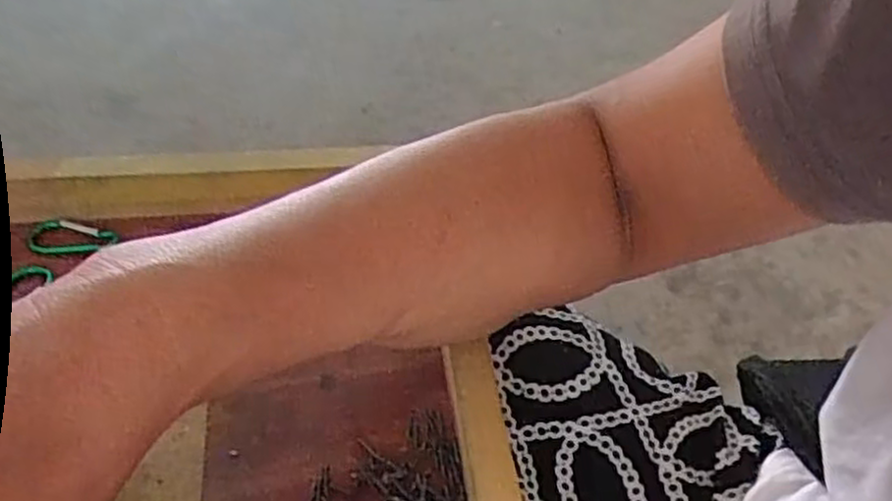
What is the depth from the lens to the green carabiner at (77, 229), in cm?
37.5
